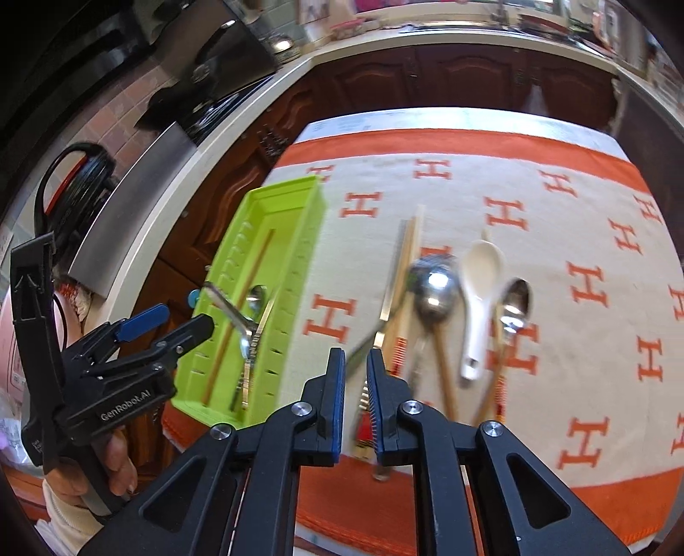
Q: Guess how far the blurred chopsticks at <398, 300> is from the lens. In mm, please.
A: 239 millimeters
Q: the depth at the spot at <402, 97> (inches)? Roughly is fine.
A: 28 inches
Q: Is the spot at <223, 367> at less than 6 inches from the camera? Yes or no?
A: no
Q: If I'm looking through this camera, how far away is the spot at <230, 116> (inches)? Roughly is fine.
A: 19 inches
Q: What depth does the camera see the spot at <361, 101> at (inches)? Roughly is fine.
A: 30 inches
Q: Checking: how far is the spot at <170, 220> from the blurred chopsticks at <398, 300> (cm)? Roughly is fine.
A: 39 centimeters
